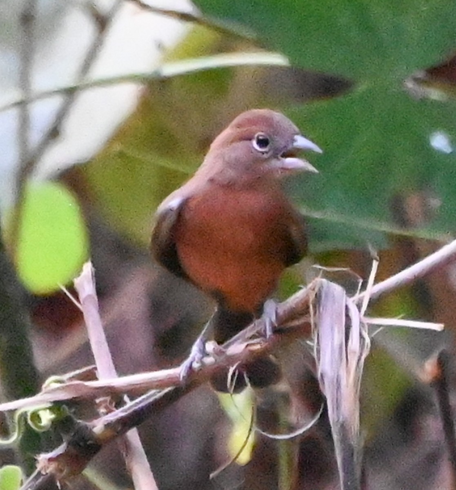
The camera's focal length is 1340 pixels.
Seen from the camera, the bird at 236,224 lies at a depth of 42.3 cm.
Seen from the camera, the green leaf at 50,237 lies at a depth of 45.6 cm.
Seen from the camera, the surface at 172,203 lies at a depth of 41.9 cm.
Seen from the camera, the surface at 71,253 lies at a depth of 45.8 cm.
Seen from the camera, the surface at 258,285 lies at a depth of 43.4 cm.
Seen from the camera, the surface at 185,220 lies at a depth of 42.1 cm.
